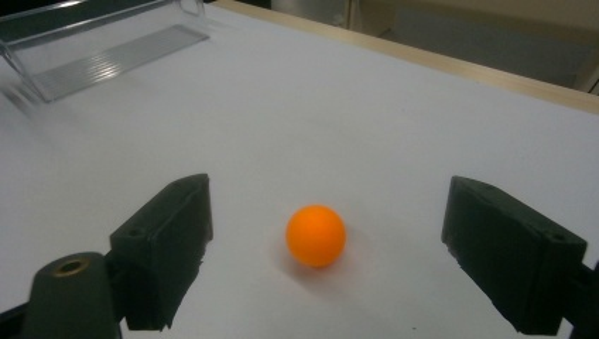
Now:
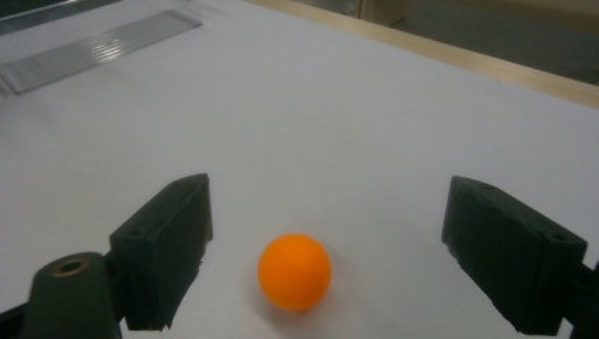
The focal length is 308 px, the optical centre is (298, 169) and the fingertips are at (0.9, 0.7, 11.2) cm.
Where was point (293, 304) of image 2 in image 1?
[314, 260]
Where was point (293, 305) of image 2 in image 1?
[314, 261]
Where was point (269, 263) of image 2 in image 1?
[295, 228]
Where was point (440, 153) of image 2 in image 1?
[434, 151]
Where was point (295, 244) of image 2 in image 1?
[316, 214]
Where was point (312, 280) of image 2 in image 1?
[331, 241]
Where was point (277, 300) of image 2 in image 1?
[301, 256]
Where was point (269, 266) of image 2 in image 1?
[295, 229]
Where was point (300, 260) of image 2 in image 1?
[321, 225]
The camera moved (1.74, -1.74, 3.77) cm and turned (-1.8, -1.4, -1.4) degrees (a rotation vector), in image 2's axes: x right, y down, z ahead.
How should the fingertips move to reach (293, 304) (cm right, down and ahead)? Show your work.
Same point in image 1: (314, 260)
Lens distortion: small
With the camera's turn undone = (314, 260) rotated by (1.8, 1.4, 1.4) degrees = (319, 250)
Parallax in y = 250 − 304 = -54 px
Pixels from centre = 250 − 169 = 81 px
Depth = (focal length × move down − pixels from centre × move ahead) / parallax = (308 × (-1.74) − 81 × 3.77) / (-54) = (-535.92 − 305.37) / (-54) = -841.29 / (-54) = 15.6 cm
Right of the camera = (x − centre x) × depth / focal length = (293 − 298) × 15.6 / 308 = -0.3 cm
Down from the camera = (y − centre y) × depth / focal length = (304 − 169) × 15.6 / 308 = 6.8 cm
From the fingertips = (right, down, depth) − fingertips = (-0.3, 6.8, 15.6) − (0.9, 0.7, 11.2) = (-1.2, 6.1, 4.4) cm
Between the fingers? no
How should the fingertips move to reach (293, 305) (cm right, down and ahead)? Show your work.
Same point in image 1: (314, 261)
Lens distortion: small
With the camera's turn undone = (314, 261) rotated by (1.8, 1.4, 1.4) degrees = (319, 251)
Parallax in y = 251 − 305 = -54 px
Pixels from centre = 251 − 169 = 82 px
Depth = (focal length × move down − pixels from centre × move ahead) / parallax = (308 × (-1.74) − 82 × 3.77) / (-54) = (-535.92 − 309.14) / (-54) = -845.06 / (-54) = 15.6 cm
Right of the camera = (x − centre x) × depth / focal length = (293 − 298) × 15.6 / 308 = -0.3 cm
Down from the camera = (y − centre y) × depth / focal length = (305 − 169) × 15.6 / 308 = 6.9 cm
From the fingertips = (right, down, depth) − fingertips = (-0.3, 6.9, 15.6) − (0.9, 0.7, 11.2) = (-1.2, 6.2, 4.4) cm
Between the fingers? no
